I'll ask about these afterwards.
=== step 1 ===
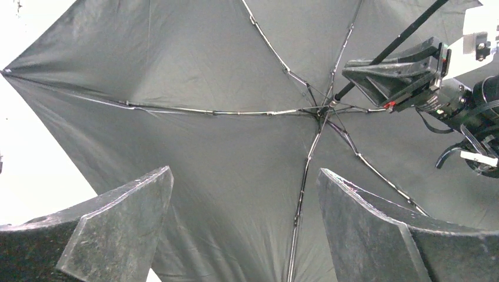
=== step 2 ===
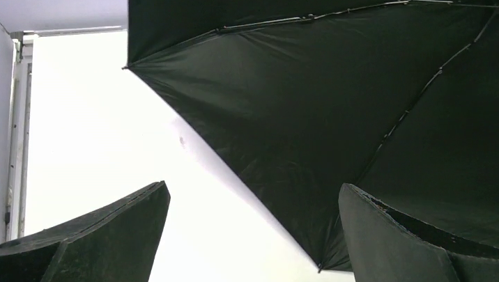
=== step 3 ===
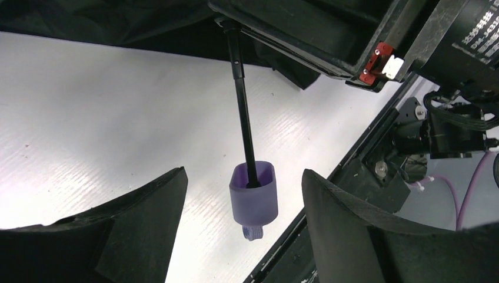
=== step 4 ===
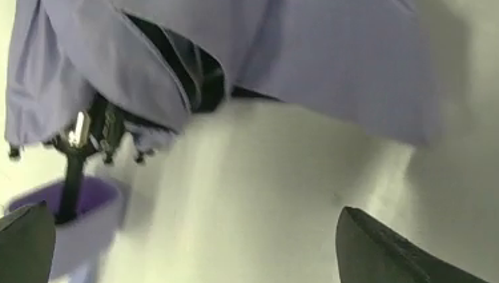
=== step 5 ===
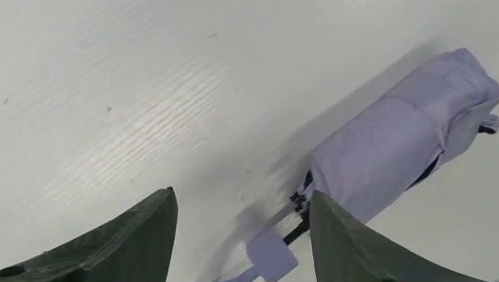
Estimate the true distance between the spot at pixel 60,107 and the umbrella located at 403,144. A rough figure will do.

9 inches

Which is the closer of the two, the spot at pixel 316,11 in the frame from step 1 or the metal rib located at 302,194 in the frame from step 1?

the metal rib located at 302,194 in the frame from step 1

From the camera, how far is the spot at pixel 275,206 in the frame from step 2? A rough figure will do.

20 inches

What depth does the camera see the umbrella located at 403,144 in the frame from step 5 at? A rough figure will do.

10 inches

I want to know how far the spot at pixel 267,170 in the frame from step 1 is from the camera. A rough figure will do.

18 inches

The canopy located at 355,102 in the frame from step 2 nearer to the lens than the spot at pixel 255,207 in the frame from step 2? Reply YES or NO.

YES

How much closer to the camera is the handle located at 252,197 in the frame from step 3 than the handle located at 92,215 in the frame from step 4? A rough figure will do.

2 inches

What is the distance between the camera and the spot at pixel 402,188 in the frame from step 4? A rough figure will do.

7 inches

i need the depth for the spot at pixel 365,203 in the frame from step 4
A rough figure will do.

7 inches

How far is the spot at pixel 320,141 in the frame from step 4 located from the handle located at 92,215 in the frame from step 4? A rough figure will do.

3 inches

